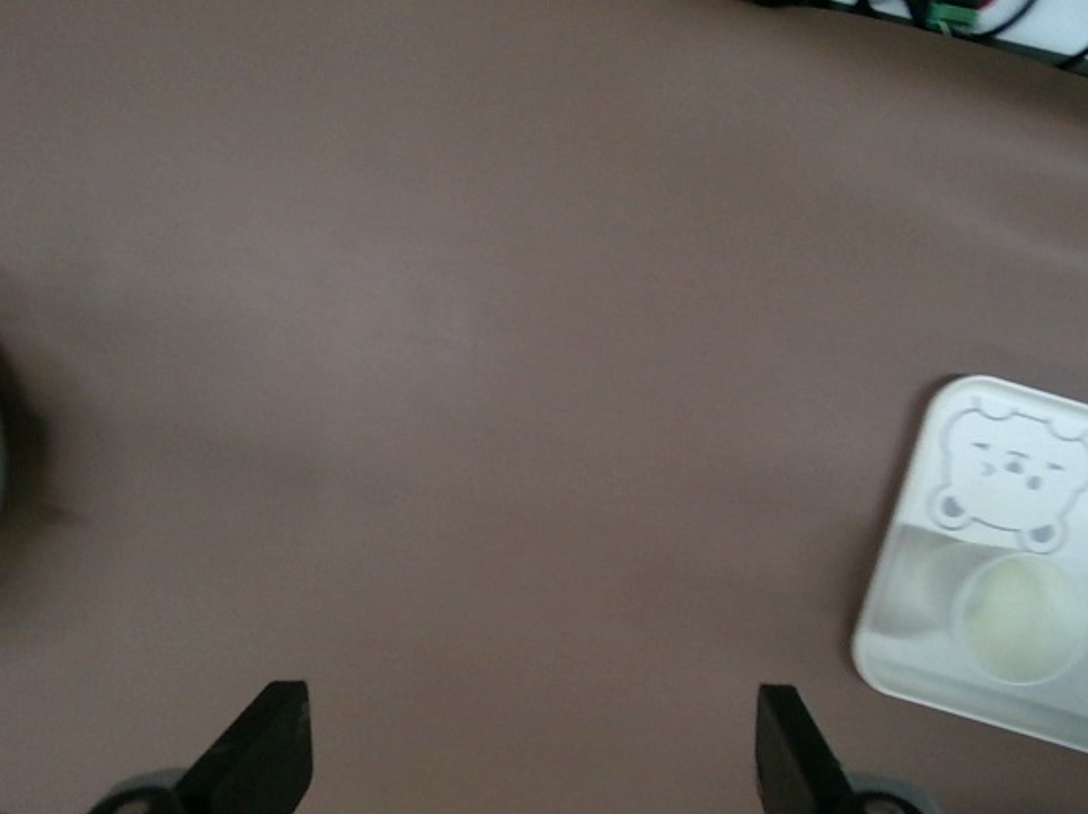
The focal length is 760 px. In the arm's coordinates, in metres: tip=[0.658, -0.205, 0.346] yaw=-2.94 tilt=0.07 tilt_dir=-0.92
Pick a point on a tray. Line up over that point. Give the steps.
Tray: pixel (885, 645)
Where the gripper would land: (583, 516)
Offset right in the picture: about 0.200 m
Offset up in the picture: about -0.089 m
Picture right, in the arm's axes = (cos(yaw), sin(yaw)) = (cos(-2.94), sin(-2.94)) = (-0.980, -0.200)
Picture up, in the arm's axes = (-sin(yaw), cos(yaw)) = (0.200, -0.980)
Move = offset right * picture right + offset up * picture up = 0.200 * (-0.980, -0.200) + (-0.089) * (0.200, -0.980) = (-0.214, 0.047) m
Target = tip + move = (0.658, -0.205) + (-0.214, 0.047) = (0.444, -0.158) m
Distance to move = sqrt((-0.214)^2 + 0.047^2) = 0.219 m
Lined up before the move (within 0.02 m)? 0.219 >= 0.02, so no
